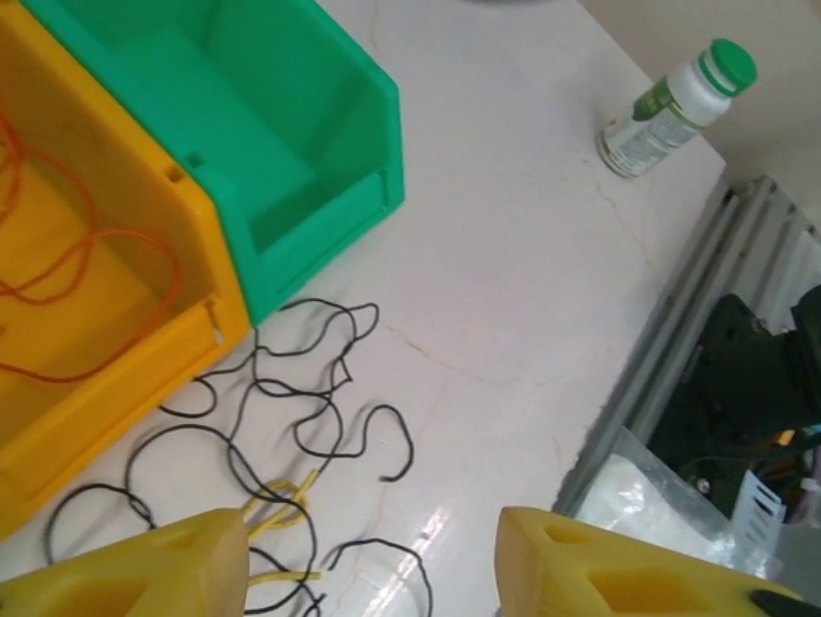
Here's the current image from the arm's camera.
<question>Am I right that the bottle at (668, 113) is wider than 10 cm? (Y/N)</question>
<answer>N</answer>
<question>Which is further off, the orange bin at (208, 288) or the table at (522, 296)?</question>
<answer>table</answer>
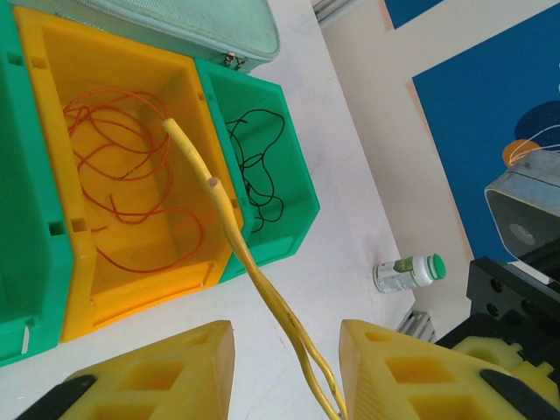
<question>Am I right that the small green-capped bottle at (409, 272) is wider than 10 cm? (Y/N)</question>
<answer>N</answer>
<question>Which is further off, the yellow bin at (52, 96) or the small green-capped bottle at (409, 272)?</question>
<answer>small green-capped bottle</answer>
